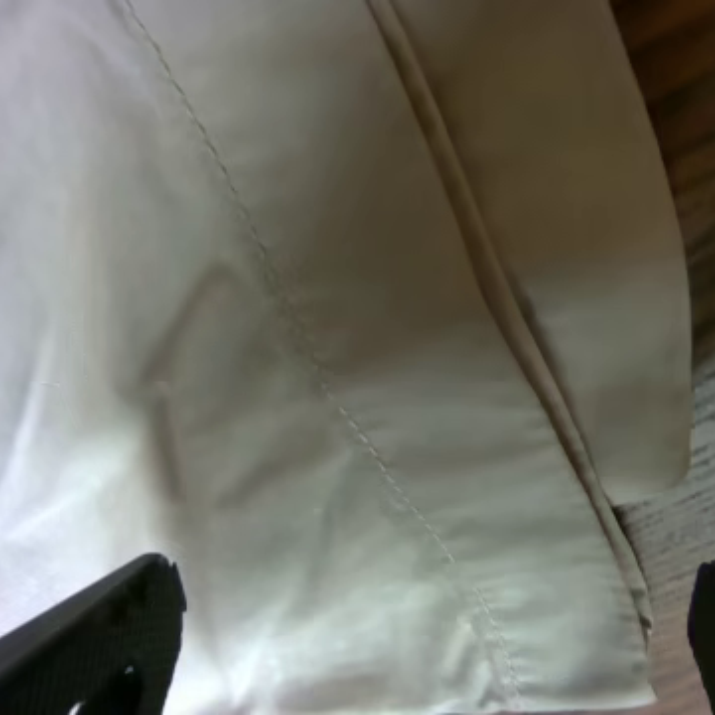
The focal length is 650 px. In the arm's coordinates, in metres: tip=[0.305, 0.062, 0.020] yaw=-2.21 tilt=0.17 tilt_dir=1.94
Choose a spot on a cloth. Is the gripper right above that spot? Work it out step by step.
Cloth: at (249, 288)
Spot straight below the gripper: (448, 468)
Gap right in the image ≈ -0.034 m
Gap up in the image ≈ 0.034 m
Image right, in the arm's axes = (cos(yaw), sin(yaw)) = (cos(-2.21), sin(-2.21)) = (-0.597, -0.803)
Image up, in the arm's axes = (-sin(yaw), cos(yaw)) = (0.803, -0.597)
Move = gap right × image right + gap up × image up = -0.034 × (-0.597, -0.803) + 0.034 × (0.803, -0.597) = (0.048, 0.007) m
Target = tip + move = (0.305, 0.062) + (0.048, 0.007) = (0.353, 0.069) m
Length of the move = √(0.048² + 0.007²) = 0.049 m
Lined up (within 0.02 m)? 0.049 ≥ 0.02, so no
